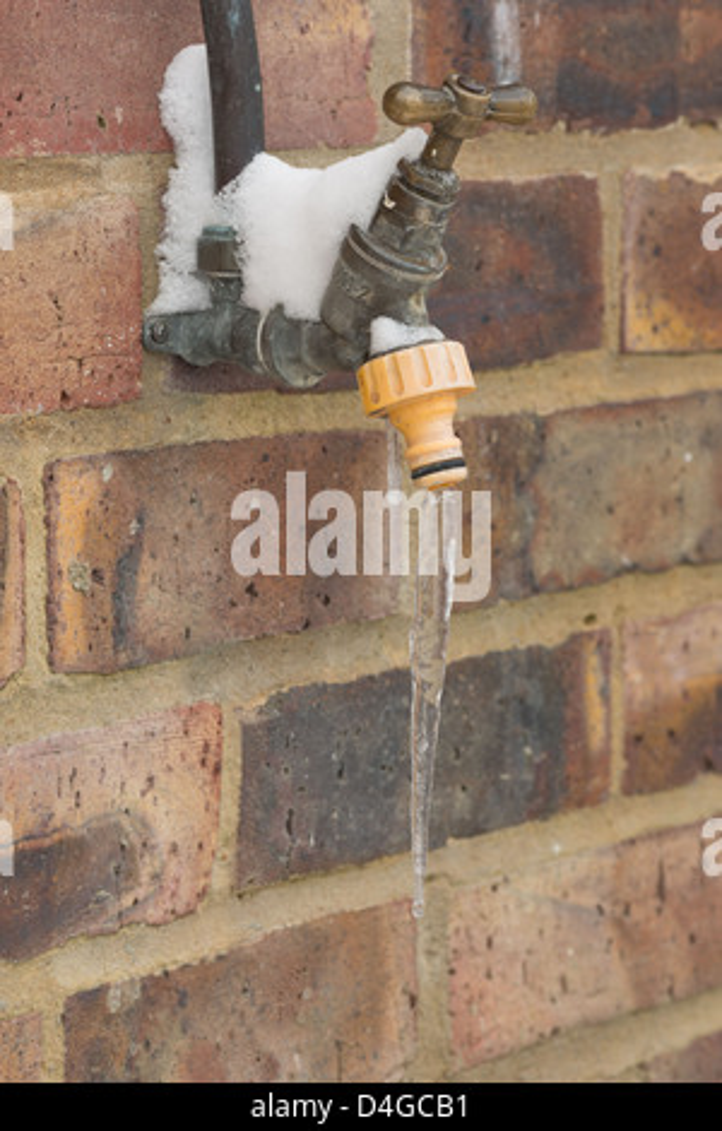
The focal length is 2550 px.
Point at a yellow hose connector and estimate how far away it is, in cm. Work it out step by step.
Pixel: (422, 405)
Edges: (405, 350), (444, 489)
Size in the image = √((444 - 405)² + (489 - 350)²) = 144 px
Real size ≈ 5.7 cm
Distance from the camera = focal length · real size / size in the image = 2550 · 5.7 / 144 = 100.9 cm
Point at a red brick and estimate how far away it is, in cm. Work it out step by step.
Pixel: (374, 773)
Edges: (244, 807), (605, 706)
Size in the image = √((605 - 244)² + (807 - 706)²) = 375 px
Real size ≈ 17.7 cm
Distance from the camera = focal length · real size / size in the image = 2550 · 17.7 / 375 = 120.4 cm
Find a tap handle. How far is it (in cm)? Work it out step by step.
Pixel: (456, 111)
Edges: (388, 116), (535, 107)
Size in the image = √((535 - 388)² + (116 - 107)²) = 147 px
Real size ≈ 5.6 cm
Distance from the camera = focal length · real size / size in the image = 2550 · 5.6 / 147 = 97.1 cm
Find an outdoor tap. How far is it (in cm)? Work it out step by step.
Pixel: (419, 268)
Edges: (415, 480), (453, 75)
Size in the image = √((453 - 415)² + (480 - 75)²) = 407 px
Real size ≈ 16.0 cm
Distance from the camera = focal length · real size / size in the image = 2550 · 16.0 / 407 = 100.2 cm
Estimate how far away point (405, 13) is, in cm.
114.0
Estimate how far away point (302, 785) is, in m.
1.169
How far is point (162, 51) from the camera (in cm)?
107.3
